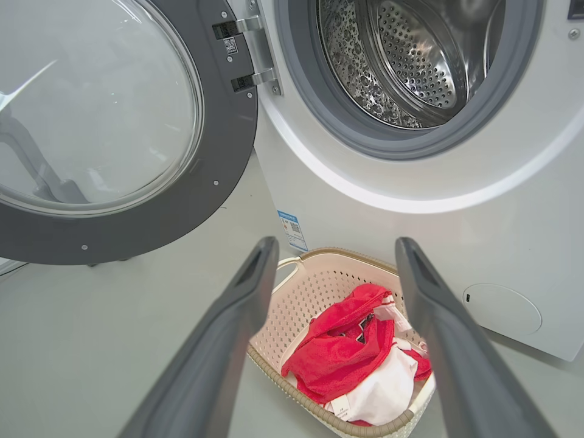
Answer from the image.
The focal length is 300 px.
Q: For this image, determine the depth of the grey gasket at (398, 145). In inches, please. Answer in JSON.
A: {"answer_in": 16.1}
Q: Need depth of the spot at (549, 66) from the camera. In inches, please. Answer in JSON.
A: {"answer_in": 9.5}
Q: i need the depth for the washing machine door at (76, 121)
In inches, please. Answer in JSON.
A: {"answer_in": 15.0}
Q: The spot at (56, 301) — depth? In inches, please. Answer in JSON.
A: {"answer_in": 35.9}
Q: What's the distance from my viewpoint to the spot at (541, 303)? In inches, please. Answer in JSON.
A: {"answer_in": 14.3}
